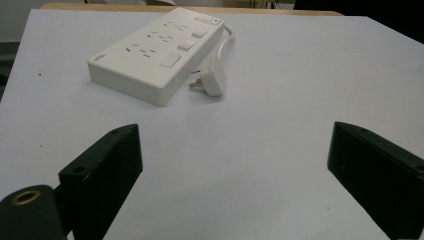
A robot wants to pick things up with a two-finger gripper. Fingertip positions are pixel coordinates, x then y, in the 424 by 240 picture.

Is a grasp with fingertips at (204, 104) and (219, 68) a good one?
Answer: Yes

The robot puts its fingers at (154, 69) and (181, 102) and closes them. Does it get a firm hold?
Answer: No

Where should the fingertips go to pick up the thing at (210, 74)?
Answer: [[190, 79], [234, 88]]

